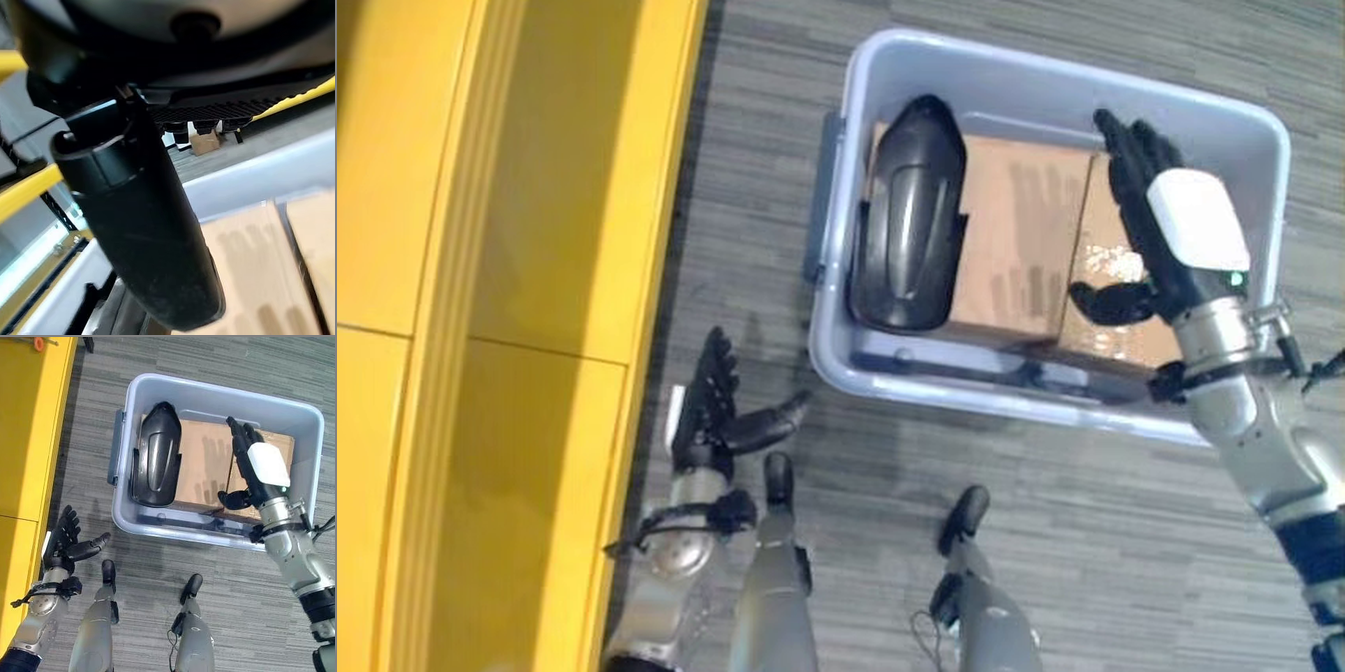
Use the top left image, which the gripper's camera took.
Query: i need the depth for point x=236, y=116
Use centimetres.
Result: 8.0 cm
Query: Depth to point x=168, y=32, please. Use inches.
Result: 1.9 in
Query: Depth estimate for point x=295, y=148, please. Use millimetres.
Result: 320 mm
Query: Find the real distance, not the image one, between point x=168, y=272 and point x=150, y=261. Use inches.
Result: 0.4 in
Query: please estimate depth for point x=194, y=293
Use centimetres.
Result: 8.5 cm
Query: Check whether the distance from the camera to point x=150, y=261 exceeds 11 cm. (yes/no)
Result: no
